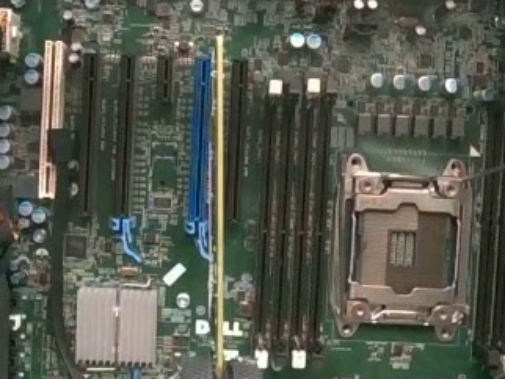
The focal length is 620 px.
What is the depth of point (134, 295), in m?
0.342
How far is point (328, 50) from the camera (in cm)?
34.5
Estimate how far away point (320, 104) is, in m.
0.341
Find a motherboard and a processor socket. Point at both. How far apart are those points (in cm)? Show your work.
Motherboard: pixel (389, 276), depth ≈ 34.4 cm
Processor socket: pixel (400, 237), depth ≈ 34.5 cm
Difference across the image ≈ 2.3 cm
Depth difference = 34.5 - 34.4 = 0.1 cm
Distance = sqrt(difference across the image^2 + depth difference^2) = sqrt(2.3^2 + 0.1^2) = 2.3 cm
